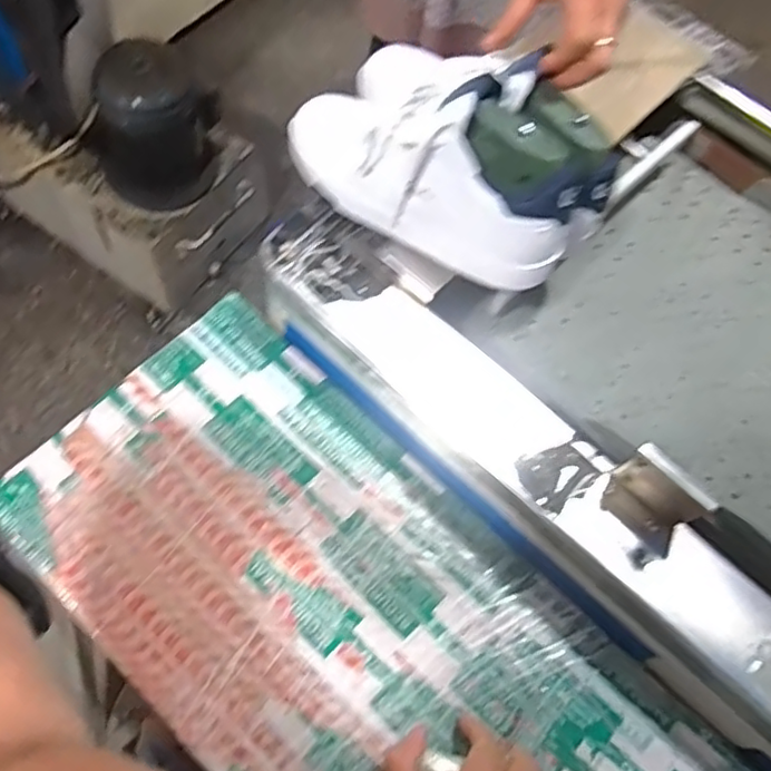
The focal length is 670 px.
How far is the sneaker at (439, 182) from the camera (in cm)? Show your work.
Edge pixels: (299, 108), (568, 247)
Actual size across the line of sight ≈ 25.6 cm
Apparent size = √((568 − 299)² + (247 − 108)²) = 303 px
Depth = focal length × actual size / apparent size = 670 × 25.6 / 303 = 56.6 cm
